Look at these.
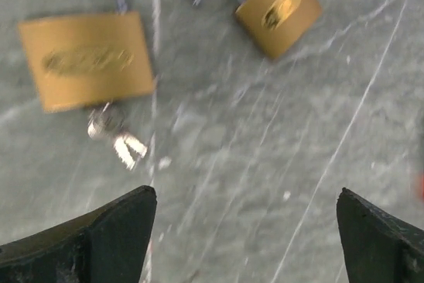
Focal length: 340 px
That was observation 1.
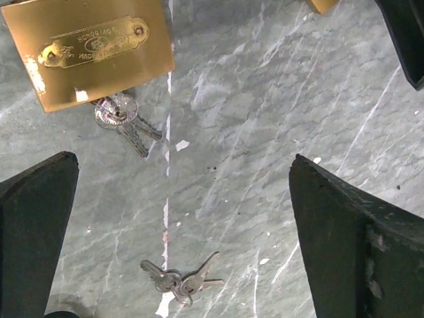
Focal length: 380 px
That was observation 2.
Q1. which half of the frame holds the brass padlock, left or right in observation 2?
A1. left

